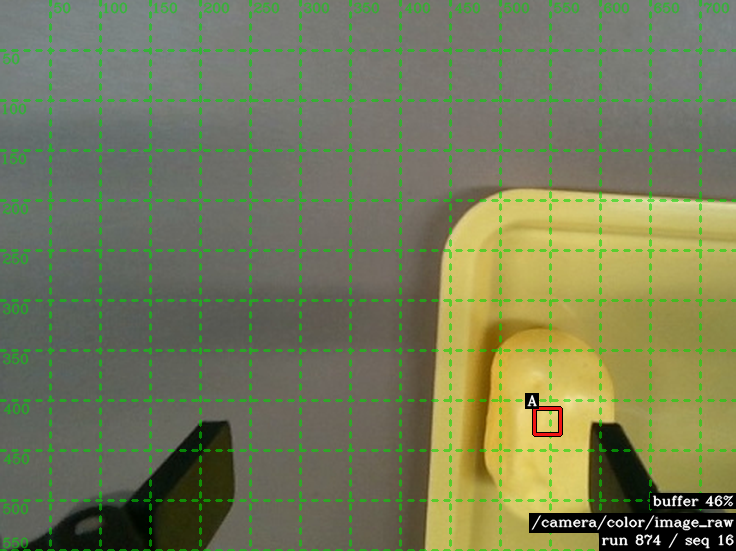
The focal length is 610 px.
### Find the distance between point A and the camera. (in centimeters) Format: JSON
{"value_cm": 26.3}

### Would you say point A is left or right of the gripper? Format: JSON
{"value": "right"}

